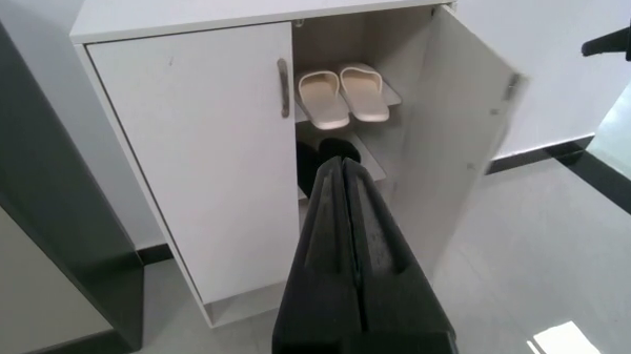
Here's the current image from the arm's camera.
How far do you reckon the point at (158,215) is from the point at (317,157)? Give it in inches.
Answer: 13.8 in
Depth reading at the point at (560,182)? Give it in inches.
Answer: 47.4 in
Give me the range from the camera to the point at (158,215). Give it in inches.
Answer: 21.8 in
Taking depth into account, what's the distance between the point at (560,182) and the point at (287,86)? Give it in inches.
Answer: 45.8 in
